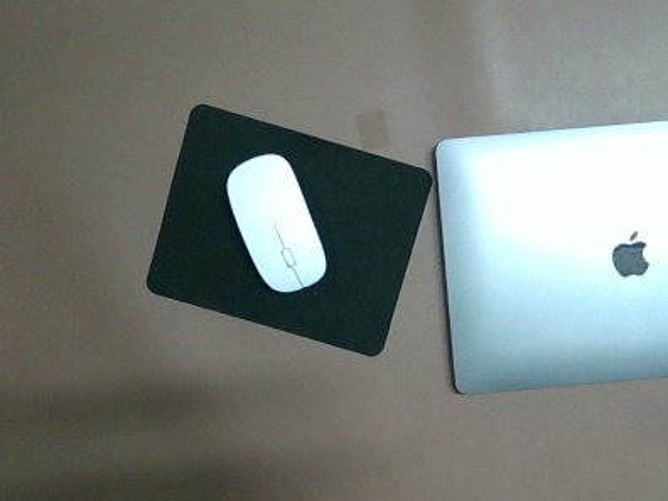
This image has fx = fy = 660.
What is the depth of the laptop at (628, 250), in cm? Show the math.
Real size ≈ 21.1 cm
Opposite edges: (618, 124), (640, 378)
Apparent size = √((640 − 618)² + (378 − 124)²) = 255 px
Distance = focal length × real size ÷ apparent size = 660 × 21.1 ÷ 255 = 54.6 cm
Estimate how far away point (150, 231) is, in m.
0.540
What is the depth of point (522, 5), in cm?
52.4
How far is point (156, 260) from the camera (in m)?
0.542
